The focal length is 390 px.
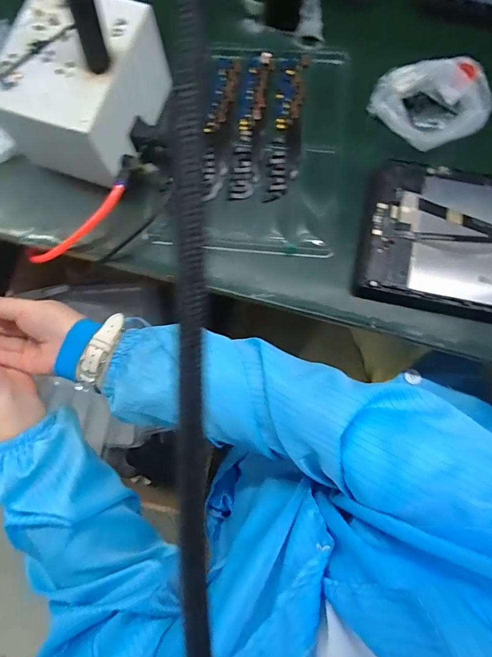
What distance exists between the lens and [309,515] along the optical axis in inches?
12.26

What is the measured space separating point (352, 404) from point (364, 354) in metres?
0.325

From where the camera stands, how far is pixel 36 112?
0.374m

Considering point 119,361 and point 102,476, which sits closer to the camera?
point 119,361

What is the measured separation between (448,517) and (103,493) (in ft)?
0.932

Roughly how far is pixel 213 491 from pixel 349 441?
0.333 meters

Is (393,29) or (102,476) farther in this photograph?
(393,29)

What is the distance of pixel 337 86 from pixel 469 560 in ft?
1.685

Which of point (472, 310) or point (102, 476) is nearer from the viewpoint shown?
point (102, 476)

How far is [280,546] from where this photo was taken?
296 mm

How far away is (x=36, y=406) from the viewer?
347 millimetres

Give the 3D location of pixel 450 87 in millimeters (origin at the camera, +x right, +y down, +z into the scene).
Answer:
(232, -273, 448)

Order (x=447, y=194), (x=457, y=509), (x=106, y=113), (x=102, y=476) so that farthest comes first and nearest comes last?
(x=447, y=194)
(x=106, y=113)
(x=102, y=476)
(x=457, y=509)

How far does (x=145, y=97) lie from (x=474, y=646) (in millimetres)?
525

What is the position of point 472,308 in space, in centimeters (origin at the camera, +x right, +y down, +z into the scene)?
(23.0, -2.1, 40.1)

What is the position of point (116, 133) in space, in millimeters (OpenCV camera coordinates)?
(-141, -211, 420)

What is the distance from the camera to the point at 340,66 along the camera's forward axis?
48.6cm

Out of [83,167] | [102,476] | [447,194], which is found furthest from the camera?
[447,194]

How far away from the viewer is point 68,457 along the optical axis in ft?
1.085

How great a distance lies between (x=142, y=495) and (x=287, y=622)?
1.561 ft

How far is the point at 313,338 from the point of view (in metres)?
0.647

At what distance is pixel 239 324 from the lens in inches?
27.45

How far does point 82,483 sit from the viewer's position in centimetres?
33.0
